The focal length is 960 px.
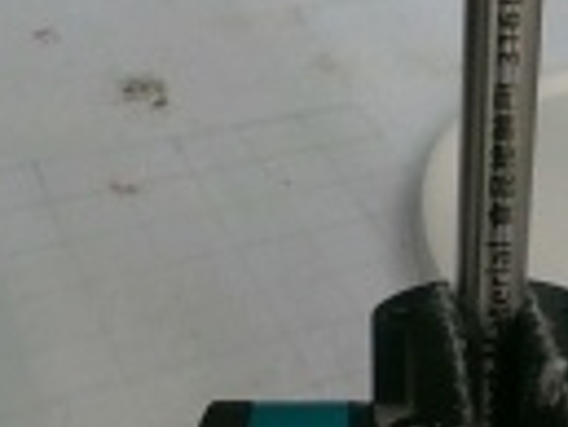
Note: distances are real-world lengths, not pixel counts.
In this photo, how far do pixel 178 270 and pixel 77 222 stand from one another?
0.038m

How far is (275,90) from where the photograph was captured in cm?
37.3

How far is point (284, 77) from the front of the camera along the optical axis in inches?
14.97

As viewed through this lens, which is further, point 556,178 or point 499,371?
point 556,178

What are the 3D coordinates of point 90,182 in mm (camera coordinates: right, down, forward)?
(-62, -9, 324)

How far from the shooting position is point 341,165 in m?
0.340

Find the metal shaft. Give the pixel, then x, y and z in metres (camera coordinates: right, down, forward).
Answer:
(504, 46), at (0.021, -0.016, 0.091)

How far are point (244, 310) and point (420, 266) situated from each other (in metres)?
0.058

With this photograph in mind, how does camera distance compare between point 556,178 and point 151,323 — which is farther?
point 556,178

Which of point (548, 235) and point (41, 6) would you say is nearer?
point (548, 235)

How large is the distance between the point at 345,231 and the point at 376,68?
0.100 metres

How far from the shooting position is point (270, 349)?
0.273 metres

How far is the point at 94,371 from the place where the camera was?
26.4cm

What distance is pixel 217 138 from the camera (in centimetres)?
34.7

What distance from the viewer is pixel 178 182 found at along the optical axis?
0.327 m

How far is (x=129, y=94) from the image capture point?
0.363 metres

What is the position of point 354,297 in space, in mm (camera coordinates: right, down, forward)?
(22, 26, 291)

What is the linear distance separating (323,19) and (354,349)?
7.26 inches
